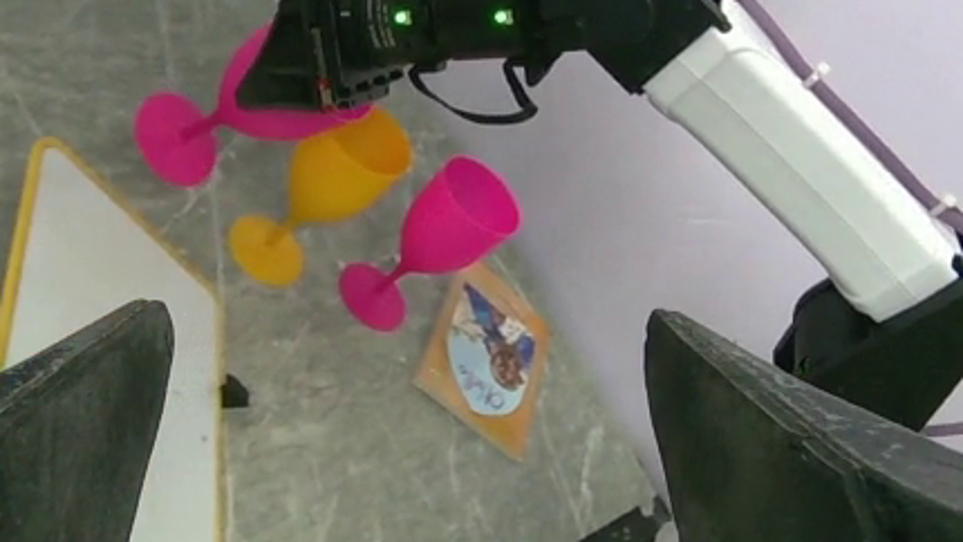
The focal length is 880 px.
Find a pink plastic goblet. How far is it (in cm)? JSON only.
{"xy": [444, 231], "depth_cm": 72.4}
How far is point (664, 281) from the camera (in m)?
0.957
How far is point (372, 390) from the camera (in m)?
0.763
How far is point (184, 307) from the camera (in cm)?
62.6
